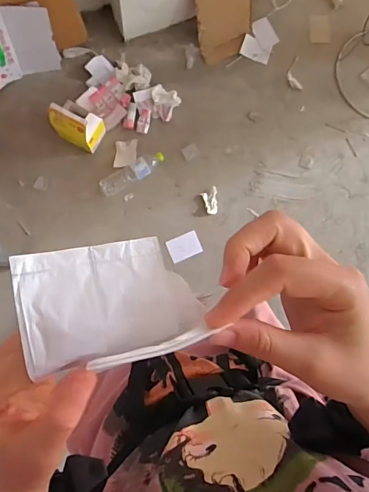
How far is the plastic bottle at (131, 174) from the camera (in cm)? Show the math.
Opposite edges: (101, 191), (163, 155)
Actual size ≈ 24.9 cm
Size in pixels = √((163 - 101)² + (191 - 155)²) = 72 px
Focal length ≈ 410 px
Distance = focal length × actual size / size in pixels = 410 × 24.9 / 72 = 141.8 cm
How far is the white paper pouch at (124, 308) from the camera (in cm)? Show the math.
Opposite edges: (19, 334), (204, 305)
Actual size ≈ 10.0 cm
Size in pixels = √((204 - 19)² + (334 - 305)²) = 187 px
Distance = focal length × actual size / size in pixels = 410 × 10.0 / 187 = 21.9 cm
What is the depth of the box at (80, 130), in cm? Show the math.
Opposite edges: (48, 107), (102, 138)
Actual size ≈ 20.2 cm
Size in pixels = √((102 - 48)² + (138 - 107)²) = 62 px
Distance = focal length × actual size / size in pixels = 410 × 20.2 / 62 = 133.6 cm
